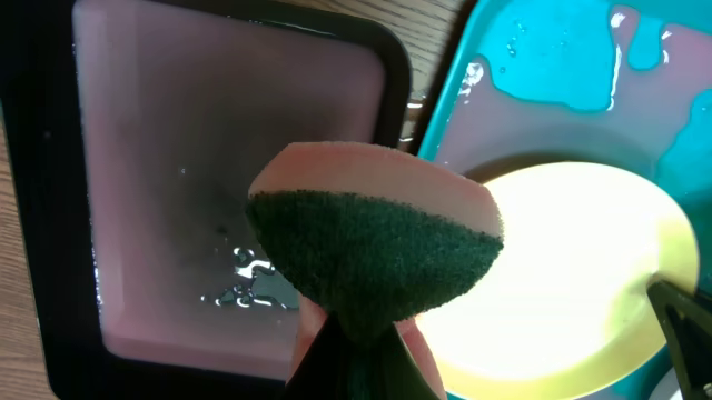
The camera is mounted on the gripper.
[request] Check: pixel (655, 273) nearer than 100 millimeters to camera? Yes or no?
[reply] no
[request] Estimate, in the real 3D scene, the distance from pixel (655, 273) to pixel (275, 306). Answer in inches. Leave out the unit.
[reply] 10.4
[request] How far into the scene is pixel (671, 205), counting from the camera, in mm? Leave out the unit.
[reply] 215
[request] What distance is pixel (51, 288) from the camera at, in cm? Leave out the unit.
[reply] 22.5
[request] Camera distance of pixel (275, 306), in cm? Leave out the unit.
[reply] 25.9
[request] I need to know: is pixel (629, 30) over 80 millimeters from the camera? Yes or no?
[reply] yes
